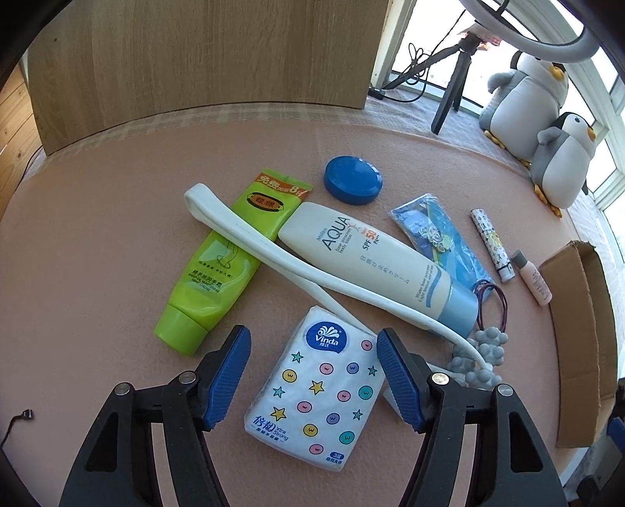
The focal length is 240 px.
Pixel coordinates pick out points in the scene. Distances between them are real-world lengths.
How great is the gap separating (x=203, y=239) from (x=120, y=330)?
92 millimetres

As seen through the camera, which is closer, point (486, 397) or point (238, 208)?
point (486, 397)

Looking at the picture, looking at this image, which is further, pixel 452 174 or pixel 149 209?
pixel 452 174

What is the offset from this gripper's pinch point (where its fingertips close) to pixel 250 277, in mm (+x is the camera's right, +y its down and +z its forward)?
(-38, -28, 12)

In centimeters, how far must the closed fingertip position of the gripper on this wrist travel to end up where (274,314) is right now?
2.9

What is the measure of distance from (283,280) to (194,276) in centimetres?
5.6

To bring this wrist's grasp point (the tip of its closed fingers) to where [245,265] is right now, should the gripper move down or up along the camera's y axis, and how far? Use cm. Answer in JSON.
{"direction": "up", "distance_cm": 3.5}

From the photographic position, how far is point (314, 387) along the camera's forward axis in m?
0.10

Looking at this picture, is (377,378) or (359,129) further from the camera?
(359,129)

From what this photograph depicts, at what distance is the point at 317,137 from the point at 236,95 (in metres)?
0.13

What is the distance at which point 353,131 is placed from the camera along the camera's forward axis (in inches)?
9.53

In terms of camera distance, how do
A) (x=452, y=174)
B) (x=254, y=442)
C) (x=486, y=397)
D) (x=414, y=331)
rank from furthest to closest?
(x=452, y=174), (x=414, y=331), (x=254, y=442), (x=486, y=397)

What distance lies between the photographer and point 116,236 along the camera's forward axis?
0.15m

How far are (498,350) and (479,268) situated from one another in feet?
0.32

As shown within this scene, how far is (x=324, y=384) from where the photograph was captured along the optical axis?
0.346ft

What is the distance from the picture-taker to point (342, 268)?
142mm

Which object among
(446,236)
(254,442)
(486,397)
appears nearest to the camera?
(486,397)

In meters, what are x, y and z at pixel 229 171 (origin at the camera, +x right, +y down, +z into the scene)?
(-0.074, -0.083, 0.191)

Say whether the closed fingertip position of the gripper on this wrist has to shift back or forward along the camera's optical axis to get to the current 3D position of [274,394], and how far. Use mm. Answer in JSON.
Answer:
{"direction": "back", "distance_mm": 30}

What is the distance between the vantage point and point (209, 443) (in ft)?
0.34

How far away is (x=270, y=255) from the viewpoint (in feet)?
0.44

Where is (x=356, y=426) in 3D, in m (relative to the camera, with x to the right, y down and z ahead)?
(0.021, 0.079, 0.098)

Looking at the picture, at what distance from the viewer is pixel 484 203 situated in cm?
22.9

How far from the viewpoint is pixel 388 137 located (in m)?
0.25

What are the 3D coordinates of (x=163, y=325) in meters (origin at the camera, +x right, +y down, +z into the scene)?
(-0.080, 0.032, 0.107)

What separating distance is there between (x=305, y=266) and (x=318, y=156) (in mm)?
135

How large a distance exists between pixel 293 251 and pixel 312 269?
0.128 ft
